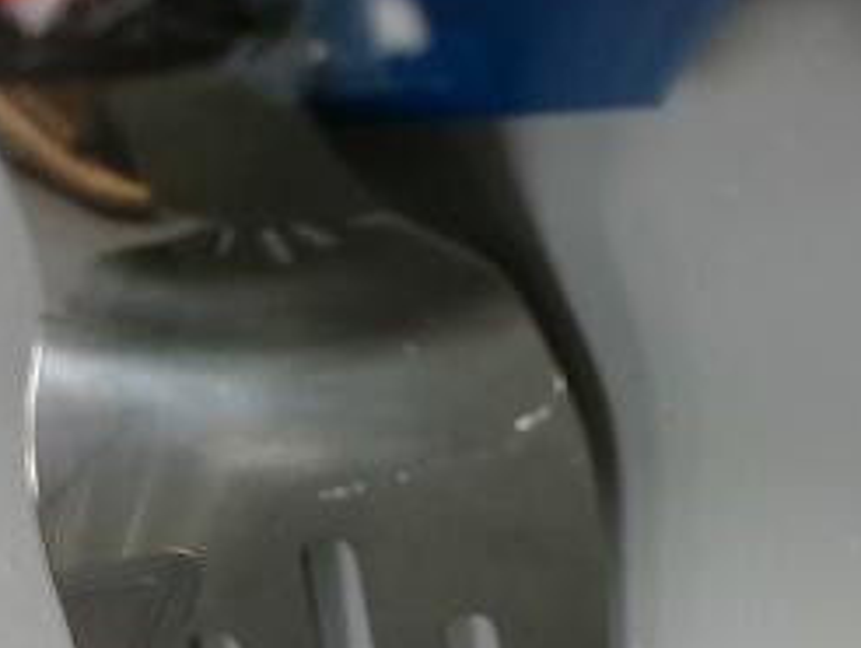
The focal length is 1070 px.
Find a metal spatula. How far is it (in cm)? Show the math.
Position in the image: (299, 394)
Opposite edges: (36, 448), (586, 448)
Size in the image = 586 - 36 = 550 px
Actual size ≈ 3.9 cm
Depth = focal length * actual size / size in the image = 1070 * 3.9 / 550 = 7.6 cm
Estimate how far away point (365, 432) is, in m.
0.076
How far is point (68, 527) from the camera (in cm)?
8.0
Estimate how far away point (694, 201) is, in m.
0.075
